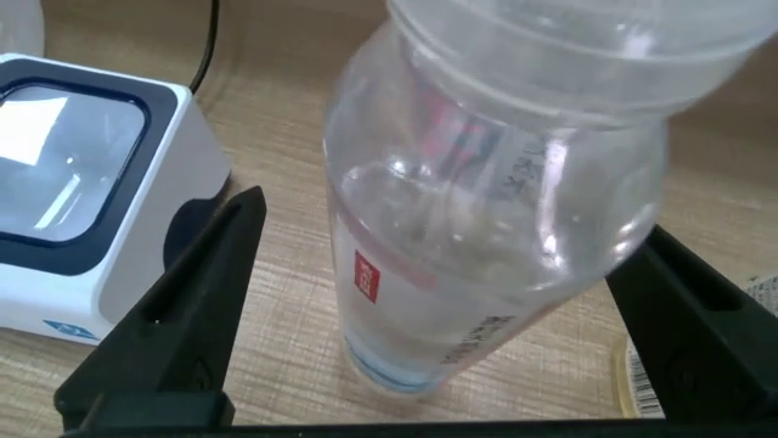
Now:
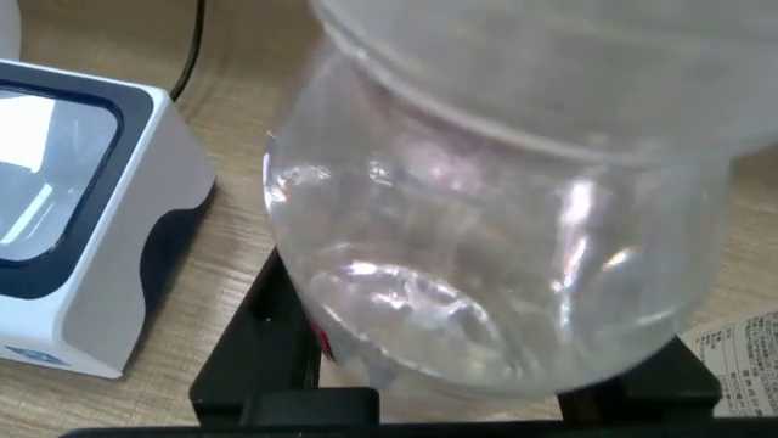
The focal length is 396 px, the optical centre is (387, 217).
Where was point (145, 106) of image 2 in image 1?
[169, 102]
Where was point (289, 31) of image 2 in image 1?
[299, 32]
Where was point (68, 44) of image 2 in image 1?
[88, 43]
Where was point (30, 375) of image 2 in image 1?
[61, 351]
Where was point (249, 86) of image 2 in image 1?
[261, 85]
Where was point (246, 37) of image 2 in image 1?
[257, 37]
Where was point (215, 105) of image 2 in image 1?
[229, 102]
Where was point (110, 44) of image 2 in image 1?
[127, 43]
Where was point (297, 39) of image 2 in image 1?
[306, 40]
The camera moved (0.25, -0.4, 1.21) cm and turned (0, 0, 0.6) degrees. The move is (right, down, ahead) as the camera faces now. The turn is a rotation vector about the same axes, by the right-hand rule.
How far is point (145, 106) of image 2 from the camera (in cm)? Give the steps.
Match in image 1: (169, 102)
Lens distortion: small
Corrected for the turn = (169, 102) rotated by (0, 0, -0.6) degrees = (168, 104)
Disparity in x = 168 − 145 = 23 px
Pixels from centre = 168 − 387 = -219 px
Depth = (focal length × move right − pixels from centre × move ahead) / disparity = (396 × 0.25 − (-219) × 1.21) / 23 = (99 − (-264.99)) / 23 = 363.99 / 23 = 15.8 cm
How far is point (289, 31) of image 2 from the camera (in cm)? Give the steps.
Match in image 1: (299, 32)
Lens distortion: small
Corrected for the turn = (299, 32) rotated by (0, 0, -0.6) degrees = (297, 33)
Disparity in x = 297 − 289 = 8 px, too small to triangulate
Depth ≈ 27.7 cm
